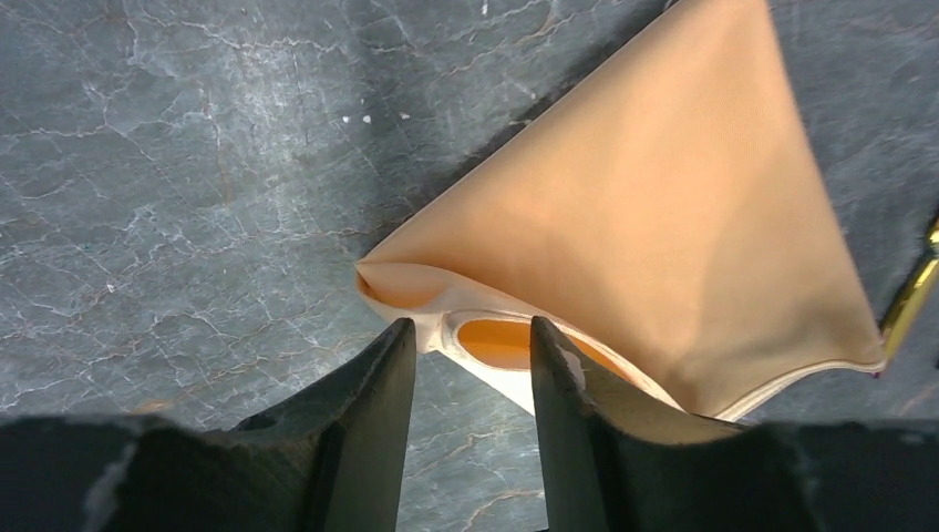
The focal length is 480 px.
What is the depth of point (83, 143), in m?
0.159
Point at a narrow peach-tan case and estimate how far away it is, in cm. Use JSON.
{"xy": [640, 226], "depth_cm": 21.3}
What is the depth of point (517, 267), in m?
0.212
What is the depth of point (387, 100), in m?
0.171
